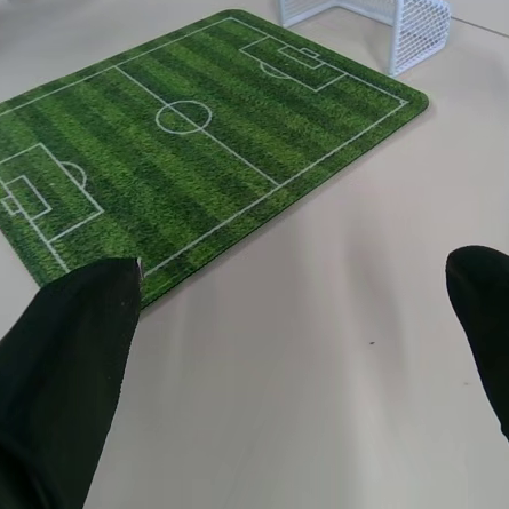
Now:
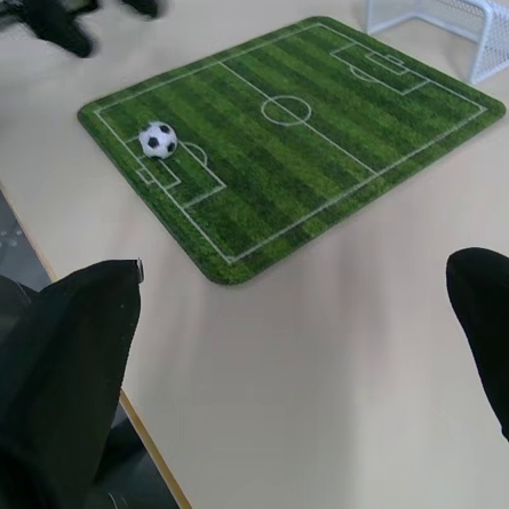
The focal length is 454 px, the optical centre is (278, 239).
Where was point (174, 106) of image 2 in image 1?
[56, 120]
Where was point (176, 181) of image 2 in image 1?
[46, 209]
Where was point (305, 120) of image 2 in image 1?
[204, 127]
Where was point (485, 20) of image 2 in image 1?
[397, 2]
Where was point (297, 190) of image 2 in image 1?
[186, 211]
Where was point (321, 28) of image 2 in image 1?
[233, 22]
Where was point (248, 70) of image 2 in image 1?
[146, 73]
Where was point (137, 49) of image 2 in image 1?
[25, 57]
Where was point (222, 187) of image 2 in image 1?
[99, 212]
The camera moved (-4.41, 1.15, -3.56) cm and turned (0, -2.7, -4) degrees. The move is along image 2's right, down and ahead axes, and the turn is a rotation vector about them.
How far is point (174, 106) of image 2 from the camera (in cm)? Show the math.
Match in image 1: (56, 120)
Lens distortion: small
Corrected for the turn = (56, 120) rotated by (0, 2.7, 4) degrees = (90, 108)
Parallax in x = 90 − 174 = -84 px
Pixels from centre = 90 − 278 = -188 px
Depth = (focal length × move right − pixels from centre × move ahead) / parallax = (454 × (-4.41) − (-188) × (-3.56)) / (-84) = (-2002.14 − 669.28) / (-84) = -2671.42 / (-84) = 31.8 cm
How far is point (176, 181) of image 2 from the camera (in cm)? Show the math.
Match in image 1: (46, 209)
Lens distortion: small
Corrected for the turn = (46, 209) rotated by (0, 2.7, 4) degrees = (75, 195)
Parallax in x = 75 − 176 = -101 px
Pixels from centre = 75 − 278 = -203 px
Depth = (focal length × move right − pixels from centre × move ahead) / parallax = (454 × (-4.41) − (-203) × (-3.56)) / (-101) = (-2002.14 − 722.68) / (-101) = -2724.82 / (-101) = 27.0 cm
